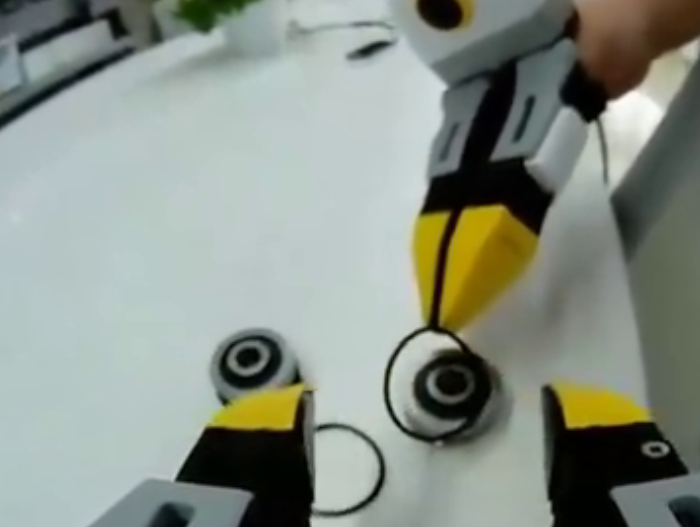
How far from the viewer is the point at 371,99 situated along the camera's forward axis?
0.465m

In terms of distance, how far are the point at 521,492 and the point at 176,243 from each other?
269 millimetres

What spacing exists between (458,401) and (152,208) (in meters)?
0.298

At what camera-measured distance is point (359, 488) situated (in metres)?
0.154

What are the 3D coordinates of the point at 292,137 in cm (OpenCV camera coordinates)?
(-6.0, -12.5, 40.9)

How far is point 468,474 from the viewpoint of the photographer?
15.1cm

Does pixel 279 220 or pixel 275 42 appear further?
pixel 275 42

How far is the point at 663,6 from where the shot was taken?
16.1 centimetres

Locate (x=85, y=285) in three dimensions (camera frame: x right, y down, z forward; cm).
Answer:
(-19.9, 2.4, 27.0)

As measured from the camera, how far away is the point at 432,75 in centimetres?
50.7

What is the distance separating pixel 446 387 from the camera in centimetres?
16.3

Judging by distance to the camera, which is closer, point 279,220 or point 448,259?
point 448,259

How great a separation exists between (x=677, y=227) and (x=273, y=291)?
0.865 ft

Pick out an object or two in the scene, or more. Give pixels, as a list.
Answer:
- thin black rubber ring [419,354]

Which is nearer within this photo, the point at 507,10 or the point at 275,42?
the point at 507,10

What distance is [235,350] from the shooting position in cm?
19.0

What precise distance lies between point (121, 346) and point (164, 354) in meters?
0.035

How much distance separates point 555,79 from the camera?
0.144 metres
